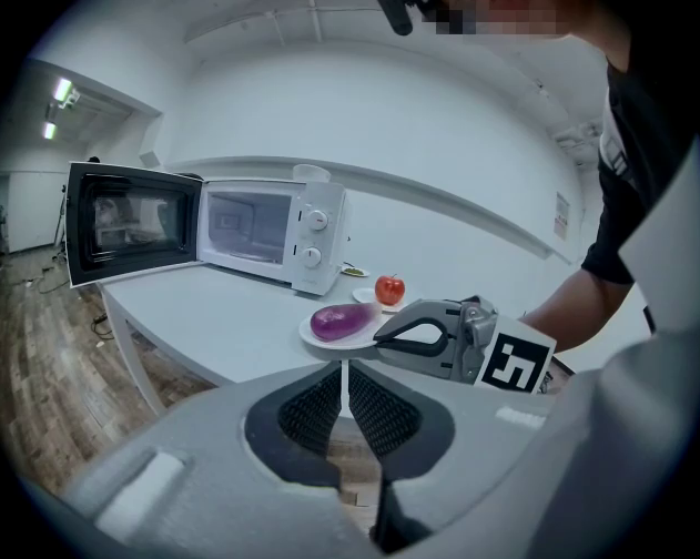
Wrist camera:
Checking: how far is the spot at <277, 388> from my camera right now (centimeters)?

6.5 cm

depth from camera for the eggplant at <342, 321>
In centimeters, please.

22.7 cm

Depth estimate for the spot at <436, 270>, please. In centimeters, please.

150.6 cm

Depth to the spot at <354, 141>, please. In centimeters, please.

112.7 cm

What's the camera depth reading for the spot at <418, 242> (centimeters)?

144.7 cm

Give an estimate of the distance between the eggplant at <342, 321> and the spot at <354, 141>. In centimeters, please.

148.1 cm

